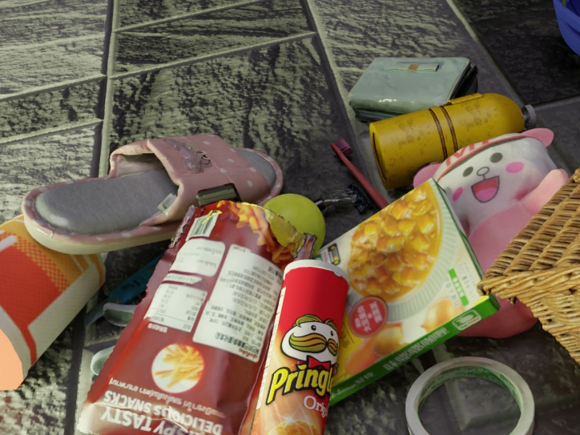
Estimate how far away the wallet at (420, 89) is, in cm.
84.3
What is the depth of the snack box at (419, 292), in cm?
58.2
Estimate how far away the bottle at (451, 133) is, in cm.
74.8
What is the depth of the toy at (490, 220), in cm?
63.4
